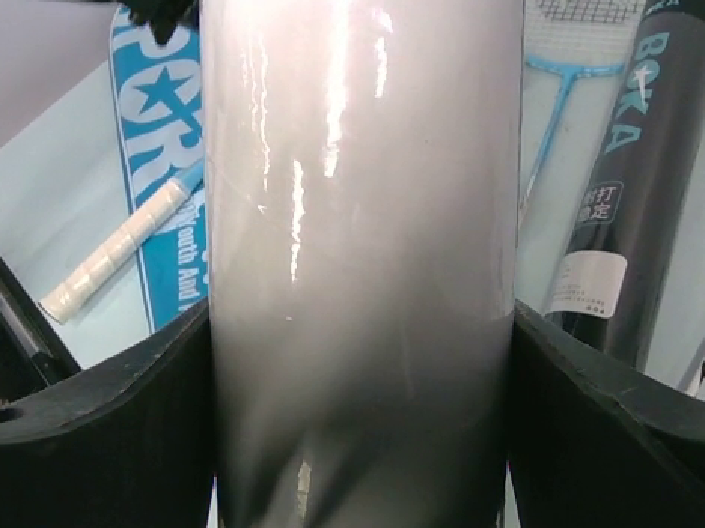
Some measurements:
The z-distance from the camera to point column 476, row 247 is 4.0 inches.
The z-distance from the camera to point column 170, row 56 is 27.1 inches.
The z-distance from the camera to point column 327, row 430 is 4.0 inches.
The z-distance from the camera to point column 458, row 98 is 3.7 inches.
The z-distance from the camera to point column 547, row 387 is 3.9 inches.
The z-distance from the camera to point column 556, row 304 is 14.4 inches.
